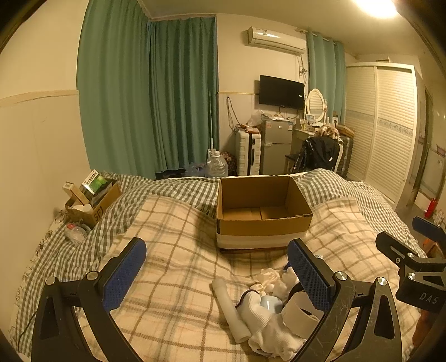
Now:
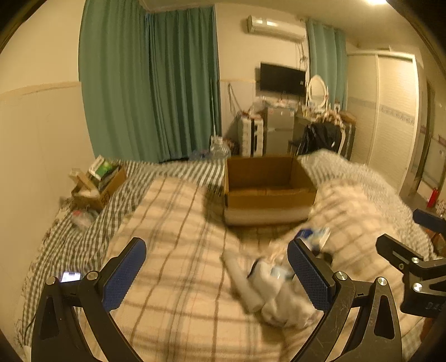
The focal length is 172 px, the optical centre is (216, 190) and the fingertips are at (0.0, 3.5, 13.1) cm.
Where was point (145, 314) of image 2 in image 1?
[134, 341]
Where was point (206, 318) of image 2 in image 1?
[192, 348]
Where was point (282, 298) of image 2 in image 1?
[269, 332]
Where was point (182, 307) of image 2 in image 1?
[169, 336]
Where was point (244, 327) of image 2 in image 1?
[230, 357]
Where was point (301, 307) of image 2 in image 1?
[287, 343]
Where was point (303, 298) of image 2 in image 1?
[290, 333]
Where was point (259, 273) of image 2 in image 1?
[248, 304]
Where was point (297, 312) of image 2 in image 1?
[283, 347]
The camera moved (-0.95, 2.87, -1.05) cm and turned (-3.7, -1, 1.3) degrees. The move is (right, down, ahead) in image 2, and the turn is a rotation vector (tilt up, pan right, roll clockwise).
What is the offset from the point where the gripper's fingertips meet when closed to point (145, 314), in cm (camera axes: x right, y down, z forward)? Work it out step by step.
Same point in image 1: (134, 341)
Lens distortion: too large to triangulate
Depth ≈ 15.5 cm
Right of the camera ≈ -8.6 cm
Down from the camera ≈ 15.1 cm
Offset = (right, down, depth) - fingertips = (-8.6, 15.1, 15.5) - (0.0, 3.5, 13.1) = (-8.6, 11.6, 2.4) cm
Would the fingertips close on that exact spot? no
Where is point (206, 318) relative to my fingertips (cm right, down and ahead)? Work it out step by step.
Same point in image 1: (192, 348)
Lens distortion: too large to triangulate
Depth ≈ 16.3 cm
Right of the camera ≈ -1.2 cm
Down from the camera ≈ 15.4 cm
Offset = (right, down, depth) - fingertips = (-1.2, 15.4, 16.3) - (0.0, 3.5, 13.1) = (-1.2, 11.9, 3.2) cm
Would the fingertips close on that exact spot? no
